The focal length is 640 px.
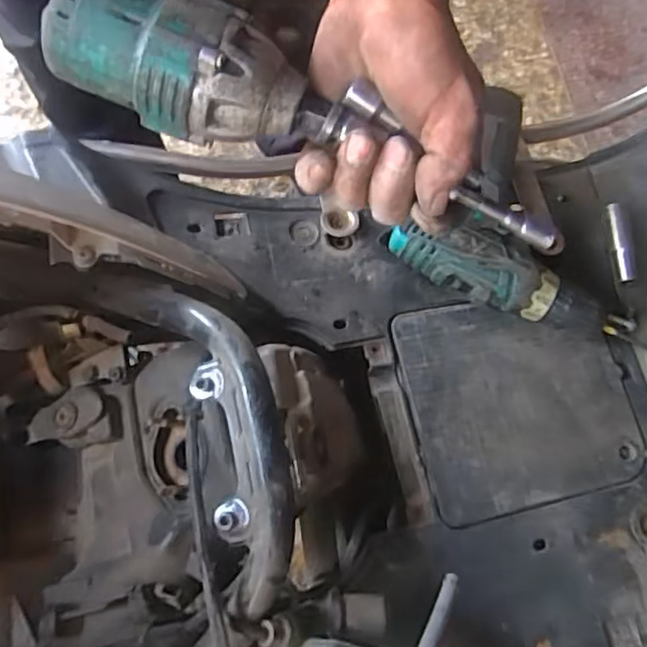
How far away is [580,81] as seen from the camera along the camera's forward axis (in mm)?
991

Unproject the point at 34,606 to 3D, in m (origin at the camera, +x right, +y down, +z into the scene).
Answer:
(-0.193, 0.188, 0.456)

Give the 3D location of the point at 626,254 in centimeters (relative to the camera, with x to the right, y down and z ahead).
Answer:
(27.6, -6.4, 57.3)

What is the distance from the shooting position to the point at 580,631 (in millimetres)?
492

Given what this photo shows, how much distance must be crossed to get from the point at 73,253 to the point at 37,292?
6.2 cm

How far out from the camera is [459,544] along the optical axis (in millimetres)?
492

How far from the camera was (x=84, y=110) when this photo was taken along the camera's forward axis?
2.280 ft

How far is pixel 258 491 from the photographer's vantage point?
0.39 m

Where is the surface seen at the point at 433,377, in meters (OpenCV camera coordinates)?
(0.091, 0.043, 0.532)

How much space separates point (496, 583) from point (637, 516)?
137mm

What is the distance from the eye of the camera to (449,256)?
1.693 feet

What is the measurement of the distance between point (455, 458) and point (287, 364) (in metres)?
0.16

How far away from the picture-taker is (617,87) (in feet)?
3.22

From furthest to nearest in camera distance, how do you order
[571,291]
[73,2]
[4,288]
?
1. [571,291]
2. [4,288]
3. [73,2]

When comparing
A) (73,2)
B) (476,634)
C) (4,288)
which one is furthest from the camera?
(476,634)

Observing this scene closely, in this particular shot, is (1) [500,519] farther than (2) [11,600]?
Yes

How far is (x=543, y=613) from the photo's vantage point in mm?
490

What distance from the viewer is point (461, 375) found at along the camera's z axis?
53.5cm

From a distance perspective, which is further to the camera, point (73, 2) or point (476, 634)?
point (476, 634)

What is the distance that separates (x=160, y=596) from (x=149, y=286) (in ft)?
0.65

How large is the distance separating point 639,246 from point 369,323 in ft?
0.91

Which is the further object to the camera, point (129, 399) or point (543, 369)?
point (543, 369)

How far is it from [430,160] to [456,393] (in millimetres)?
273
